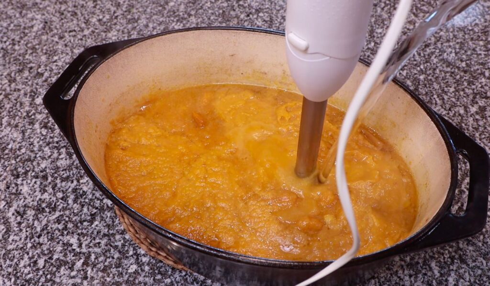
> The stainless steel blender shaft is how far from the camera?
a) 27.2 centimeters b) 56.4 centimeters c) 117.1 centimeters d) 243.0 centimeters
b
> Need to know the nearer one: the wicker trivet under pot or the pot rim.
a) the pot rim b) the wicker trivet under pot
a
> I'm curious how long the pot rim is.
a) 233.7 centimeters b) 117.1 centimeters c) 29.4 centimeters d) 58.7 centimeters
c
